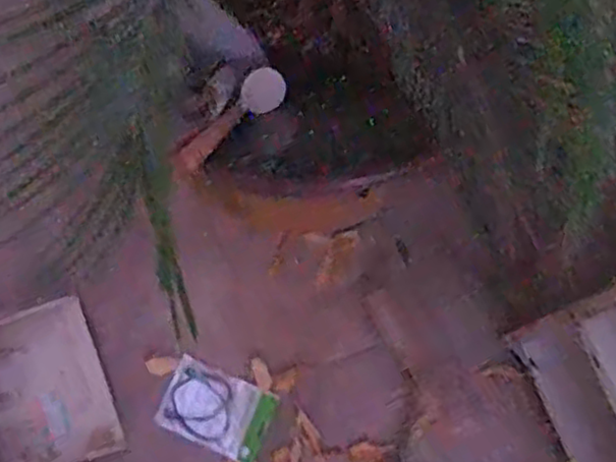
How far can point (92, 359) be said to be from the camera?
3.442ft

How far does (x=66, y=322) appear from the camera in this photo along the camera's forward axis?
3.407 ft

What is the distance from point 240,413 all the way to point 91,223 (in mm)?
356

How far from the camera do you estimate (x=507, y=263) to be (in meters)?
1.067

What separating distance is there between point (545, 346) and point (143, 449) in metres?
0.592

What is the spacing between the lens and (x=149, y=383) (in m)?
1.070

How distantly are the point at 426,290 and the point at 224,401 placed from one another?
345 millimetres

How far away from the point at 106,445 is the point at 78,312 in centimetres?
19.5

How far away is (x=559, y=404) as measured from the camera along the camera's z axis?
1002mm

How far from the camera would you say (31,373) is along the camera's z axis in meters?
1.020

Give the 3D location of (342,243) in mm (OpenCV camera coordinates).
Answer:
(54, 20, 1130)

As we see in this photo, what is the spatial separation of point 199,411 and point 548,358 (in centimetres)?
50.6

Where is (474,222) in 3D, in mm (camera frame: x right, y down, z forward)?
(246, -13, 1080)

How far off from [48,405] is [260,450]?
0.314m

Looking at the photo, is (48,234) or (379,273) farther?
(379,273)

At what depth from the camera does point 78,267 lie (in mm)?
1034

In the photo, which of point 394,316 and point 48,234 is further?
point 394,316

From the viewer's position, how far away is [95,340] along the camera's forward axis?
3.451 ft

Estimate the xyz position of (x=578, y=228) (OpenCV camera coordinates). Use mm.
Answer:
(378, -4, 1033)

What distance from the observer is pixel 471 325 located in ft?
3.518
